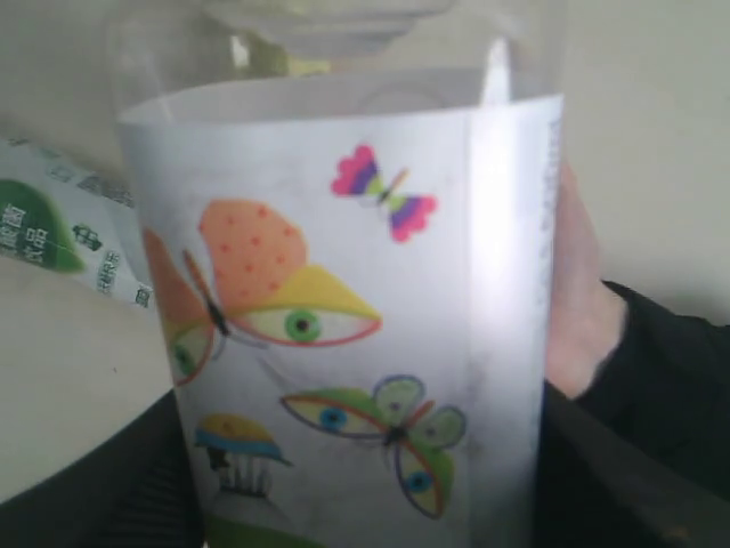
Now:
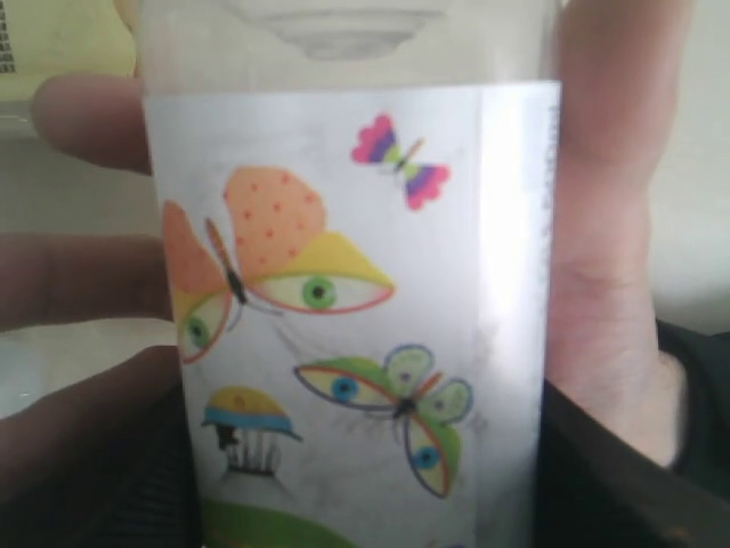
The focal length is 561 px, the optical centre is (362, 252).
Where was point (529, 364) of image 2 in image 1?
moved
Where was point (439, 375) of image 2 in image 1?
moved
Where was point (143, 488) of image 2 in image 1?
on the gripper
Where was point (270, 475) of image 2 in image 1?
moved
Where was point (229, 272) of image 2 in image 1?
moved
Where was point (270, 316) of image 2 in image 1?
moved
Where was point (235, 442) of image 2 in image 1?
moved
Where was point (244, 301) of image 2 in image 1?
moved
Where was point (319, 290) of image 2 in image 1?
moved
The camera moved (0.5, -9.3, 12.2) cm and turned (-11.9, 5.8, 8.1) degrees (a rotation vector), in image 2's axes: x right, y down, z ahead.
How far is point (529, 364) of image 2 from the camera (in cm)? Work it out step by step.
Same point in image 1: it moved, so can't triangulate
Depth by eye ≈ 8.6 cm
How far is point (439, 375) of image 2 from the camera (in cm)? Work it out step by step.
Same point in image 1: it moved, so can't triangulate
Depth by eye ≈ 7.6 cm
